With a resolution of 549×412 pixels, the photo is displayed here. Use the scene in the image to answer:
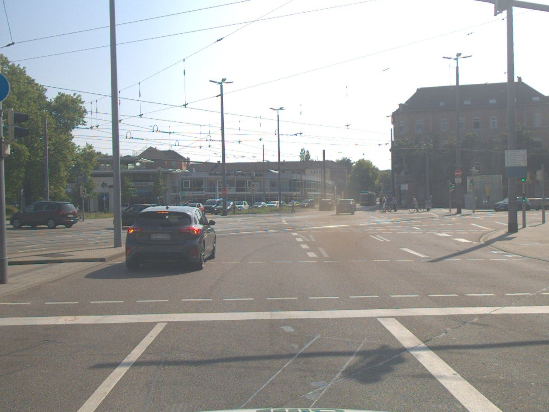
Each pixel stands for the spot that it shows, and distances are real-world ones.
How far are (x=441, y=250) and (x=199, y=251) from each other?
9.64m

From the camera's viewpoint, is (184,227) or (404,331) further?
(184,227)

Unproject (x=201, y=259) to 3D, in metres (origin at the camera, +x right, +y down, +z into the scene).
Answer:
(-1.61, 1.14, 12.34)

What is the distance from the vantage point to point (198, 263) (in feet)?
40.7

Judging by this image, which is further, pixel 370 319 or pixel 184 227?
pixel 184 227

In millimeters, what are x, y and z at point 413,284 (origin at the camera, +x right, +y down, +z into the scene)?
(2632, 1422, 10519)

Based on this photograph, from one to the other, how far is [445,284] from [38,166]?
232ft

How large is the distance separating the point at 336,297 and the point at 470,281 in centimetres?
343

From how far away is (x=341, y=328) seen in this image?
274 inches

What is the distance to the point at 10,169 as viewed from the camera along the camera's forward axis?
67.3m

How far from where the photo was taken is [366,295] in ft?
30.6

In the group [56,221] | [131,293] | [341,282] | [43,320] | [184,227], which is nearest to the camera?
[43,320]

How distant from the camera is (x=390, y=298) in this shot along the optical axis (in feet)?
29.9

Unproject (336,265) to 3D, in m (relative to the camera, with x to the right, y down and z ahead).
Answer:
(1.57, 1.43, 14.00)

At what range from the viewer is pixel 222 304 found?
8.59 meters

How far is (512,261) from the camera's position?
1519 centimetres

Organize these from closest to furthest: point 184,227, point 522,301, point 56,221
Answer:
point 522,301, point 184,227, point 56,221

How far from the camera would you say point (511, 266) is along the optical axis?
45.5 feet

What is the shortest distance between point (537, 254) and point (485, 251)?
179cm

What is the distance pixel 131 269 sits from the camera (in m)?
12.6

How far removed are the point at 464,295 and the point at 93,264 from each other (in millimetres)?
8753

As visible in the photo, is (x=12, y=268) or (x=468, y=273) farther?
(x=12, y=268)

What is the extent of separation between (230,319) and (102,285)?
413 cm
